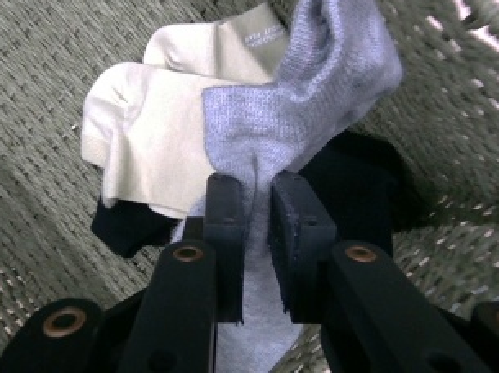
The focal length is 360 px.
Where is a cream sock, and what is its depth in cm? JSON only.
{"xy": [141, 139], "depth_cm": 20.4}
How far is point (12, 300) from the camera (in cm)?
22.3
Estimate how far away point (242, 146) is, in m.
0.10
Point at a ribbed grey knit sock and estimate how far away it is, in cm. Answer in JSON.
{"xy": [274, 121], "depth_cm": 9.2}
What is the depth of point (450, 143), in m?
0.17
